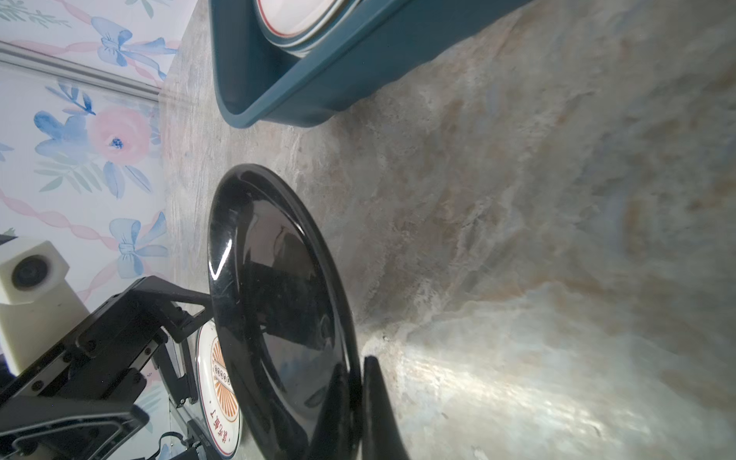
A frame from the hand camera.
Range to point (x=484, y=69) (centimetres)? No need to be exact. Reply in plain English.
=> The estimated depth of point (x=484, y=69) from the camera is 14 cm.
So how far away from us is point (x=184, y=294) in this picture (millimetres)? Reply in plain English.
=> From the lens, point (x=184, y=294) is about 212 mm away.
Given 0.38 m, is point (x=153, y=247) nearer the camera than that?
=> No
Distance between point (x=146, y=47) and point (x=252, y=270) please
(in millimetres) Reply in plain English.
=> Point (x=146, y=47) and point (x=252, y=270) are 698 mm apart.
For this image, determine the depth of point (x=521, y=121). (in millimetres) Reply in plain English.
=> Looking through the camera, point (x=521, y=121) is about 130 mm away.
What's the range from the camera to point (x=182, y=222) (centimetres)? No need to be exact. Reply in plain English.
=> The camera sees point (x=182, y=222) at a depth of 52 cm.
